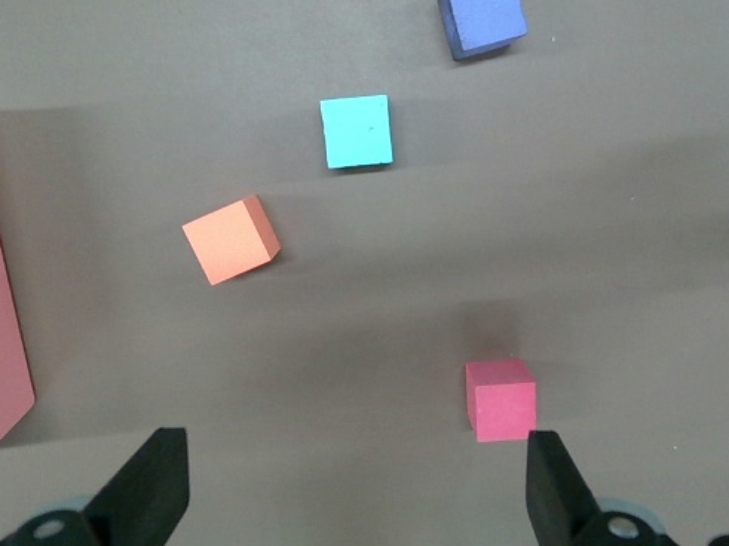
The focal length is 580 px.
how wide would u say the orange foam cube at (232, 241) is
Report lengths in cm. Answer: 7.3cm
Can you tell whether the red foam cube at (502, 386) is broader than 9cm? Return a boolean. Answer: False
